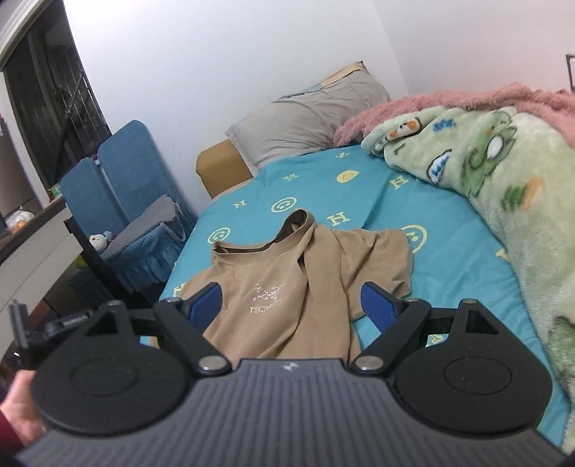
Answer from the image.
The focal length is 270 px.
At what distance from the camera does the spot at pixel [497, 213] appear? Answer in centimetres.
28.5 cm
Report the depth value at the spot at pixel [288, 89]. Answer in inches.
44.3 in
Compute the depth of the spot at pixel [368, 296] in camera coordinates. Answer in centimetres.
12.3 cm
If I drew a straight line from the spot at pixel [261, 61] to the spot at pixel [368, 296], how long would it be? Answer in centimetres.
123.4 cm
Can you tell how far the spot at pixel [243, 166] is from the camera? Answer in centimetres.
111.0 cm
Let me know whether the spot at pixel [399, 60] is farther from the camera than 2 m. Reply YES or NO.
NO
